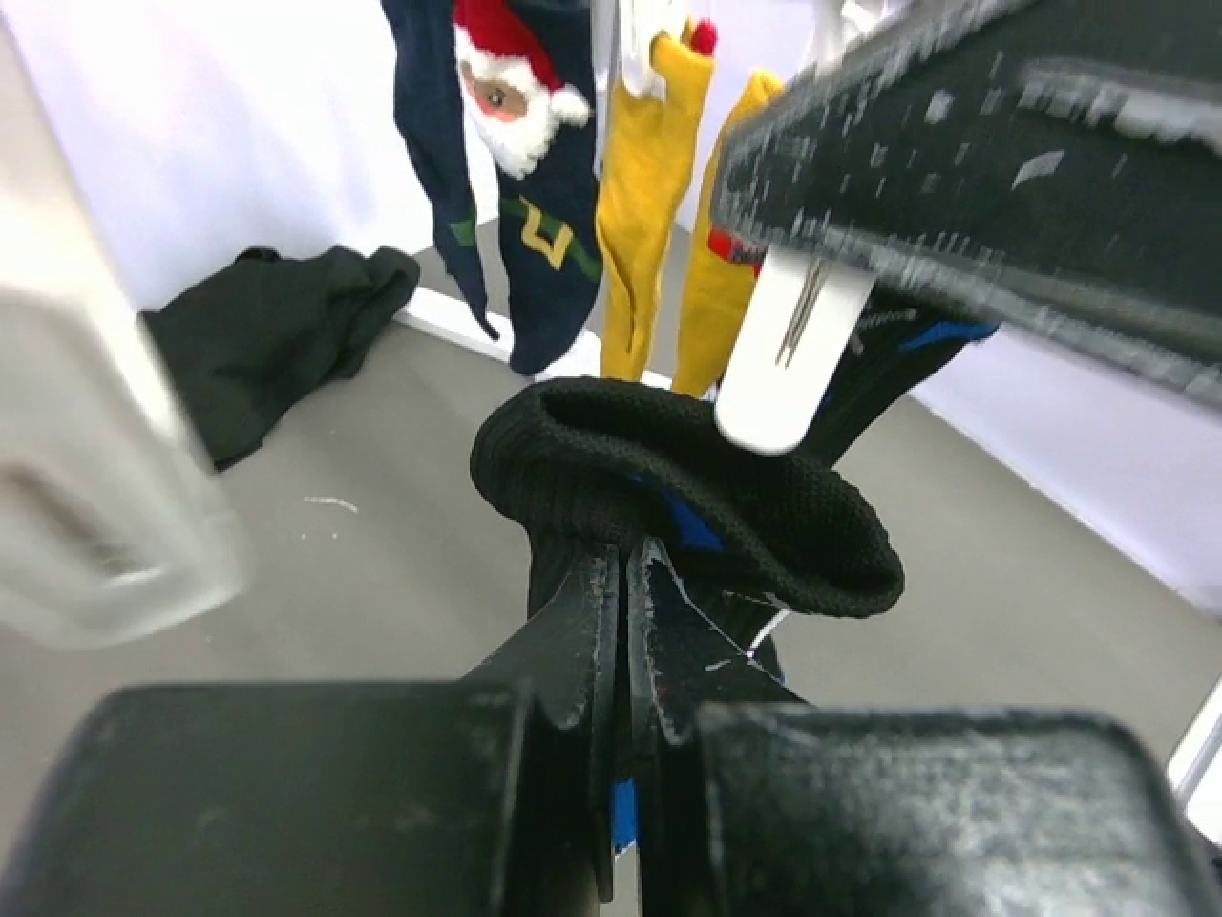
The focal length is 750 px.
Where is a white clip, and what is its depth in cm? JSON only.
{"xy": [783, 363], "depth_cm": 10.7}
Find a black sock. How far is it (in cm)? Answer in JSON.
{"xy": [764, 526], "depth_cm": 13.3}
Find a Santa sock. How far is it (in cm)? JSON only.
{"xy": [506, 115], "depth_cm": 31.5}
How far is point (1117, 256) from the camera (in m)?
0.08
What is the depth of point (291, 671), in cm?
46.4
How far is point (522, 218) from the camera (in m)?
0.37
